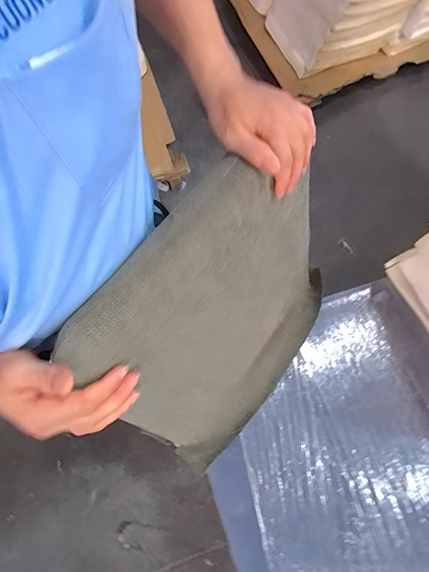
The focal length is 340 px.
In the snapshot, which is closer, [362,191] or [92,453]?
[92,453]

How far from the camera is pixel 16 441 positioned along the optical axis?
119.8 cm

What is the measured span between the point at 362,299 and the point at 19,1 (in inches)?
28.38

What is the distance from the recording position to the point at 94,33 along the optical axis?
0.199 meters

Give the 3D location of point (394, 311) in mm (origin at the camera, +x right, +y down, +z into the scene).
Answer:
(379, 54, 715)

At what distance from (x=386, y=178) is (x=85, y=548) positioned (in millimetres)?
2033

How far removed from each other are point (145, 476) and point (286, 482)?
28.77 inches

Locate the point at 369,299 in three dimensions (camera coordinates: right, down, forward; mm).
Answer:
(332, 28, 730)

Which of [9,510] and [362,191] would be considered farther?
[362,191]

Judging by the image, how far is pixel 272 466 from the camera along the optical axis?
618mm

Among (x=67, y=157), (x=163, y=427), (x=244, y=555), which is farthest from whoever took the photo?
(x=244, y=555)

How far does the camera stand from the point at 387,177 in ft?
5.774

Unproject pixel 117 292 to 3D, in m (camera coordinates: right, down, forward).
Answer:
(-0.092, 0.006, 0.321)

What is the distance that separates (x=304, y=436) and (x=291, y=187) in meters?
0.455

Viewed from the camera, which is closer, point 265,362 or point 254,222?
point 254,222

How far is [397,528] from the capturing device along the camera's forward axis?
1.922ft

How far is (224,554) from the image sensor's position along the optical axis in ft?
3.585

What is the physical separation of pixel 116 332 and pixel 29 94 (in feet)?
0.660

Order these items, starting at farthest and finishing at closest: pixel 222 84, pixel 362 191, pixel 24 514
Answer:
pixel 362 191
pixel 24 514
pixel 222 84

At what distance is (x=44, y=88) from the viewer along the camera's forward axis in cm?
18.7

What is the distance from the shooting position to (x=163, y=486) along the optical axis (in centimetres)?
115.6

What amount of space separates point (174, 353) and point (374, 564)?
51.8 centimetres

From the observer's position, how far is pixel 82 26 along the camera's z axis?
0.627 feet
